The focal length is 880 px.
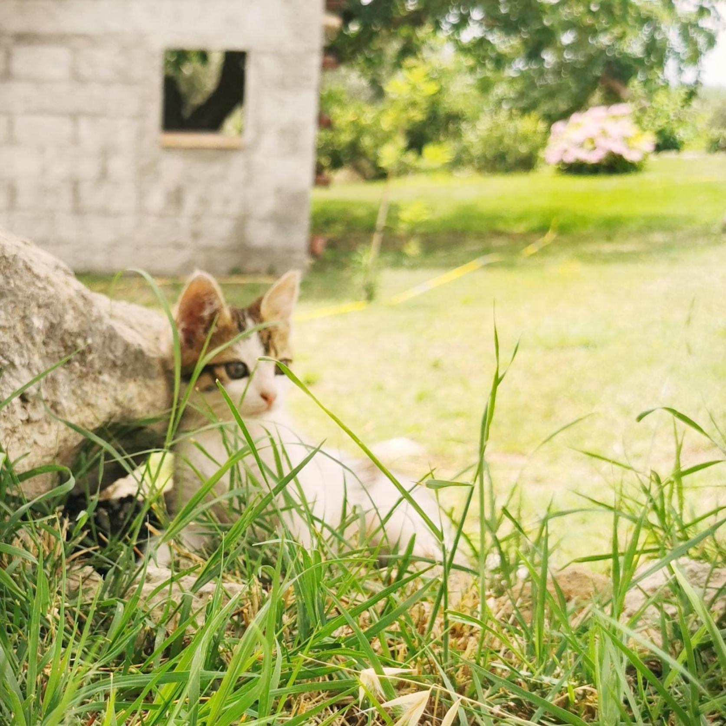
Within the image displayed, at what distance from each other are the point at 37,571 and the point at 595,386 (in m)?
2.81

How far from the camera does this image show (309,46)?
18.2ft

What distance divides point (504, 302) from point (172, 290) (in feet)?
6.17

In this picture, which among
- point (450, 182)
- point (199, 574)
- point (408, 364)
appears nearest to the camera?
point (199, 574)

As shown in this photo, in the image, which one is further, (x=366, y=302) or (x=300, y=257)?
(x=300, y=257)

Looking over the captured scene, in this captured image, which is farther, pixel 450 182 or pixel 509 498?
pixel 450 182

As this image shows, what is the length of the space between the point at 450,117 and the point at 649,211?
10.1 ft

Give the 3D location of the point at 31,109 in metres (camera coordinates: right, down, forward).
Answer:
(-2.07, -1.59, 5.50)

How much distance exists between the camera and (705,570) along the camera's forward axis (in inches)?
50.6

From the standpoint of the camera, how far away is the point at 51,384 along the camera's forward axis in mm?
1287

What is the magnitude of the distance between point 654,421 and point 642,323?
3.84 ft

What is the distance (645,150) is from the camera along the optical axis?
645cm

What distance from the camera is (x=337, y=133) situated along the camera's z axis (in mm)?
8953

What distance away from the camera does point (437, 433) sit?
307 centimetres

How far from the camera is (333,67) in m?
5.90

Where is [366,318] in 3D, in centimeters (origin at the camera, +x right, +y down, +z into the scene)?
(2, -23, 464)

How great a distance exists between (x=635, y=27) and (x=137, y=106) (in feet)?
12.8

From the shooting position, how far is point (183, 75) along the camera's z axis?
319 inches

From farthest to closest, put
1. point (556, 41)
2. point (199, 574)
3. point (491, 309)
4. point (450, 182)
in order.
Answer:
1. point (450, 182)
2. point (556, 41)
3. point (491, 309)
4. point (199, 574)

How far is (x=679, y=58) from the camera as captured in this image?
6309 mm

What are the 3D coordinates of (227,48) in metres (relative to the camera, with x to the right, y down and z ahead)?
(-0.85, -1.98, 5.54)

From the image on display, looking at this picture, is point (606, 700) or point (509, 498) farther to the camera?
point (509, 498)

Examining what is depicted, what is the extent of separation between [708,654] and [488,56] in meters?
6.86
